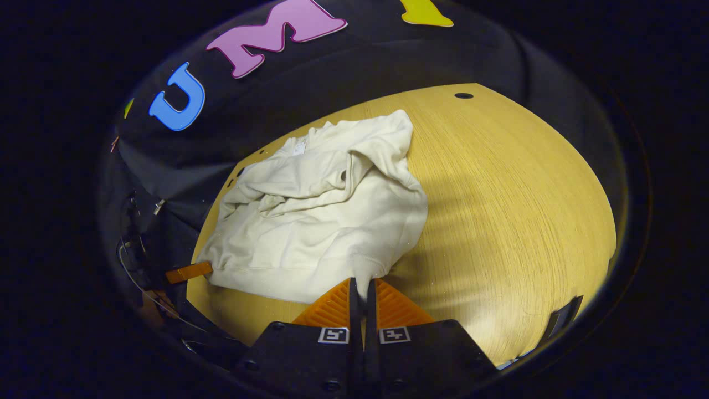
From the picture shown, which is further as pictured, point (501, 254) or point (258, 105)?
point (258, 105)

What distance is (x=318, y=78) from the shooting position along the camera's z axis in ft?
1.28

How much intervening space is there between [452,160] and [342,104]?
0.45 metres

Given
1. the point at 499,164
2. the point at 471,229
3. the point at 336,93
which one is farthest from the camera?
the point at 336,93

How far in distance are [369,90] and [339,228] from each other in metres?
0.51

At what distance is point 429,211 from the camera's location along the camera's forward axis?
0.20m

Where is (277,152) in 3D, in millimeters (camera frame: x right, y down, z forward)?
(-240, -182, 488)

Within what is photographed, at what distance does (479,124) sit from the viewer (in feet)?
0.85

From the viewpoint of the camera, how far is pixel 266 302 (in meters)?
0.20

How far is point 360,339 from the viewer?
0.215 ft

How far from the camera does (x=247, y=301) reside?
0.21m

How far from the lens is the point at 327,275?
6.51 inches

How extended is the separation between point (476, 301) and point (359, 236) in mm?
149

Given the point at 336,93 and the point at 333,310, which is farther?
the point at 336,93

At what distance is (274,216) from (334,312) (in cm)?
24.6

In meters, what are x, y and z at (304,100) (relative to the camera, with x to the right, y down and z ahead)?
(-0.165, -0.381, 0.464)

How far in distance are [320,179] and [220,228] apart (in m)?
0.30

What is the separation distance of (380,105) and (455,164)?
0.36 metres

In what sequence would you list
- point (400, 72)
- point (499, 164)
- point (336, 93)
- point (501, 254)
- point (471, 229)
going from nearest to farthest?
1. point (501, 254)
2. point (471, 229)
3. point (499, 164)
4. point (400, 72)
5. point (336, 93)

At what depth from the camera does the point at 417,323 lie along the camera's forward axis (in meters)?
0.07

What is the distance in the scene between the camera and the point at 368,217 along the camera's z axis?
0.713 feet

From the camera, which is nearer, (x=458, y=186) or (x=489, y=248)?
(x=489, y=248)

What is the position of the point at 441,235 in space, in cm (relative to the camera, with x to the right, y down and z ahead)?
(9.4, 3.9, 17.8)
